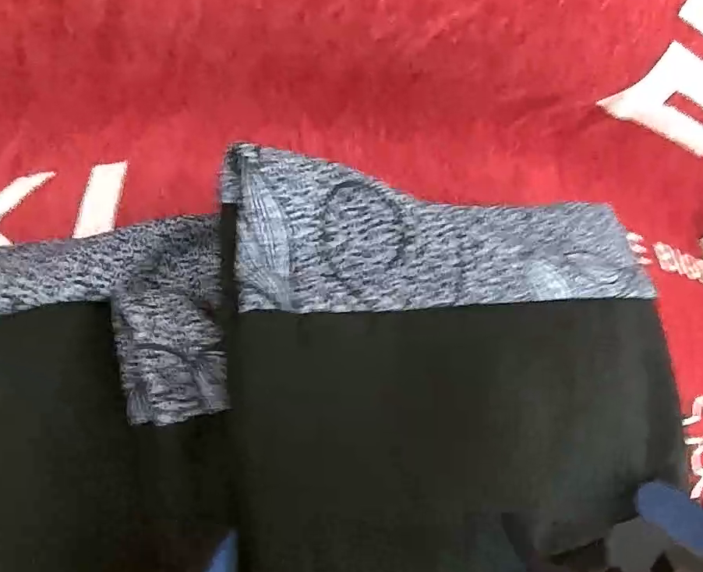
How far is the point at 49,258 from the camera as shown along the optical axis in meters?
0.133

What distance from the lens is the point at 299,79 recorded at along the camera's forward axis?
0.673 feet

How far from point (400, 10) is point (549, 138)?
14.4 cm

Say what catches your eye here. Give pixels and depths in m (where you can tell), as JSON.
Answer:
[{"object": "pants", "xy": [427, 426]}, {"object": "red blanket", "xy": [287, 20], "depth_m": 0.173}]

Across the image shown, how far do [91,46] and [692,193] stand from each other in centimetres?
44.9

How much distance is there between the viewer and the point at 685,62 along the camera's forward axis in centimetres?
21.7

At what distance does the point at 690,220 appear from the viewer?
1.245 ft

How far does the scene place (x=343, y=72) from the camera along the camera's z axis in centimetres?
20.7

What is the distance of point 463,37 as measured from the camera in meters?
0.196

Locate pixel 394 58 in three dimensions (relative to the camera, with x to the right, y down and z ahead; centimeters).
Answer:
(1.8, -10.6, 20.3)

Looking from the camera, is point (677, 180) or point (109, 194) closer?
point (109, 194)

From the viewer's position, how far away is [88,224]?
0.175 m

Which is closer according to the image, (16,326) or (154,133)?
(16,326)

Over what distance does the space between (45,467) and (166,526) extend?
1.64 inches

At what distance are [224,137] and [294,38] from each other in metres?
0.058

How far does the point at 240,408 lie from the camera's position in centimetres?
12.0

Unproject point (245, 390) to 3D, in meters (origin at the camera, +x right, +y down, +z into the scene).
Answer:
(-0.028, 0.027, 0.121)

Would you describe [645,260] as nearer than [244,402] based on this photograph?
No
